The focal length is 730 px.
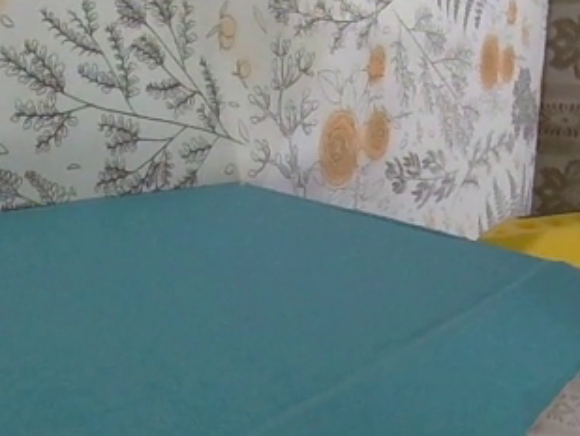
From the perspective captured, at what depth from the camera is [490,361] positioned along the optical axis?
0.505 ft

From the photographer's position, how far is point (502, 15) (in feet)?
1.80

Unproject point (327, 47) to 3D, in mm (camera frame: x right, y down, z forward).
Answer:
(18, -82, 353)

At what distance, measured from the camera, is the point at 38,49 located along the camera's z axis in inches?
8.52

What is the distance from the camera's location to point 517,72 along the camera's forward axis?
0.59 metres

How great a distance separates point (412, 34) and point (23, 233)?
0.30 m

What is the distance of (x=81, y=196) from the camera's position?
0.24m

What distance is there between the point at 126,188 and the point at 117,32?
5.4 cm

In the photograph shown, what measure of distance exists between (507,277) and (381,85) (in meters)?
0.21

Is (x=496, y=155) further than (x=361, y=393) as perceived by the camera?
Yes

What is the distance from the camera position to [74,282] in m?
0.16

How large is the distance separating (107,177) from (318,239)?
76 millimetres

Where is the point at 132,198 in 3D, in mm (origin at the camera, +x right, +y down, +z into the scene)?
(-55, -7, 251)

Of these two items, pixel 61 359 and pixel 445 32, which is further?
pixel 445 32

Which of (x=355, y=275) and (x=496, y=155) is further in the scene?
(x=496, y=155)

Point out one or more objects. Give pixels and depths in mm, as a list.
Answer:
- paper box (179, 374): 127 mm

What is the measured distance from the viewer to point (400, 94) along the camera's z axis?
42.5 centimetres

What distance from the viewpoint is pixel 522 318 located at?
0.18 meters
